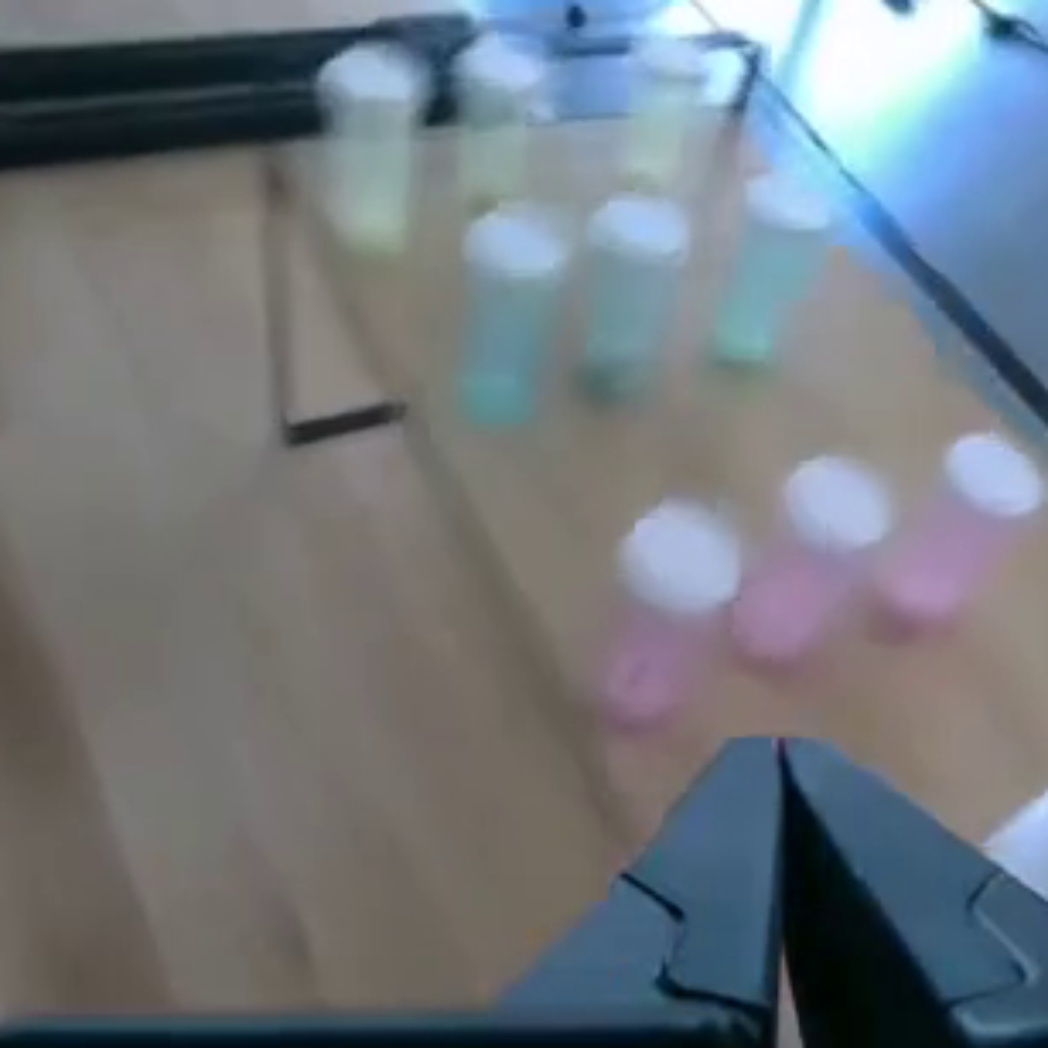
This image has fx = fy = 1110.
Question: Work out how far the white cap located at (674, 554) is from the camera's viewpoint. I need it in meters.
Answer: 0.25 m.

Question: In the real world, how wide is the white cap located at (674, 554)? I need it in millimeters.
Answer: 27 mm.

